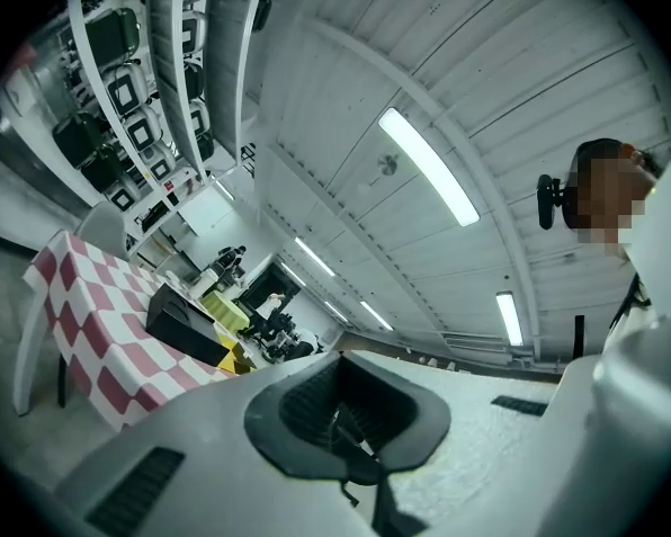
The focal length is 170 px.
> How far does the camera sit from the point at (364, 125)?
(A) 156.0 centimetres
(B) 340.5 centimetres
(A) 156.0 centimetres
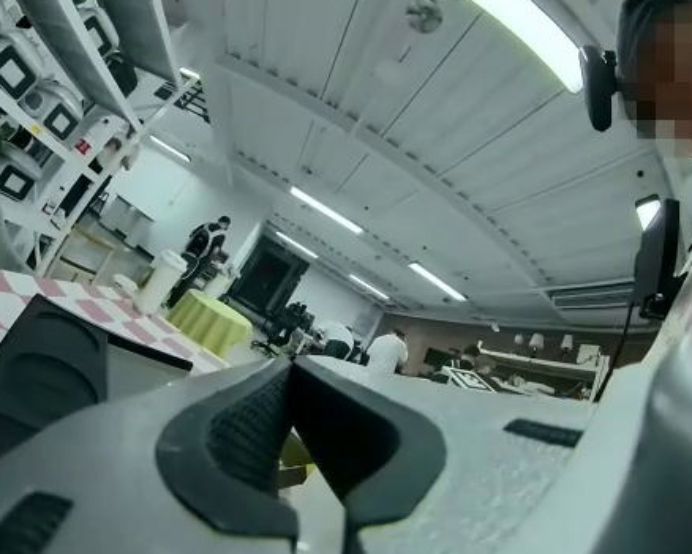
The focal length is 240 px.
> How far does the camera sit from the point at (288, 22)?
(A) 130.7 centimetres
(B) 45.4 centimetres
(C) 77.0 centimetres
(A) 130.7 centimetres
